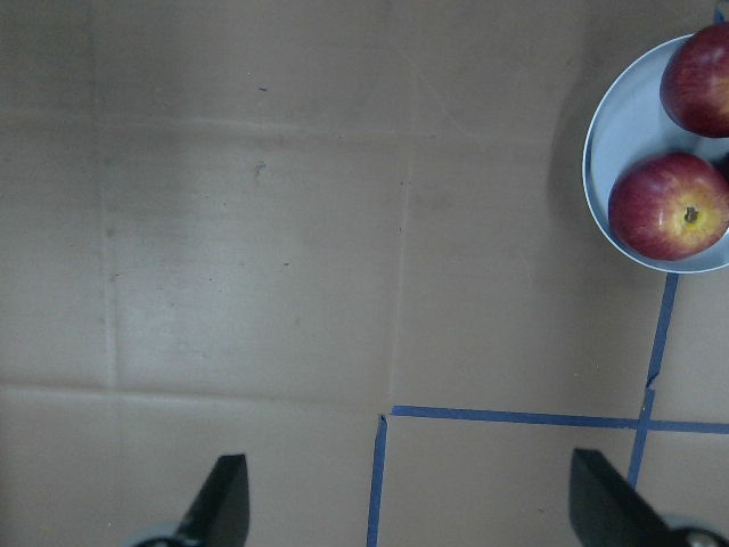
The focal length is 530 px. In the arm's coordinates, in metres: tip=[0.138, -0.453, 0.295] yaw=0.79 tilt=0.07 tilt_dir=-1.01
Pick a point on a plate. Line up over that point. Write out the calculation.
Plate: pixel (631, 128)
Going straight down, the gripper lands at: (387, 286)
Gap right in the picture ≈ 0.195 m
Gap up in the picture ≈ 0.127 m
Picture right, in the arm's axes = (cos(yaw), sin(yaw)) = (cos(0.79), sin(0.79)) = (0.704, 0.710)
Picture up, in the arm's axes = (-sin(yaw), cos(yaw)) = (-0.710, 0.704)
Move = gap right * picture right + gap up * picture up = 0.195 * (0.704, 0.710) + 0.127 * (-0.710, 0.704) = (0.047, 0.228) m
Goal = tip + move = (0.138, -0.453) + (0.047, 0.228) = (0.185, -0.225) m
Length of the move = sqrt(0.047^2 + 0.228^2) = 0.233 m
Lined up to begin with (within 0.02 m)? 0.233 >= 0.02, so no
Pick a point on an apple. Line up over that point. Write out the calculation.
Apple: pixel (669, 199)
Going straight down, the gripper lands at: (387, 286)
Gap right in the picture ≈ 0.195 m
Gap up in the picture ≈ 0.072 m
Picture right, in the arm's axes = (cos(yaw), sin(yaw)) = (cos(0.79), sin(0.79)) = (0.704, 0.710)
Picture up, in the arm's axes = (-sin(yaw), cos(yaw)) = (-0.710, 0.704)
Move = gap right * picture right + gap up * picture up = 0.195 * (0.704, 0.710) + 0.072 * (-0.710, 0.704) = (0.086, 0.189) m
Goal = tip + move = (0.138, -0.453) + (0.086, 0.189) = (0.224, -0.264) m
Length of the move = sqrt(0.086^2 + 0.189^2) = 0.208 m
Lined up to begin with (within 0.02 m)? 0.208 >= 0.02, so no
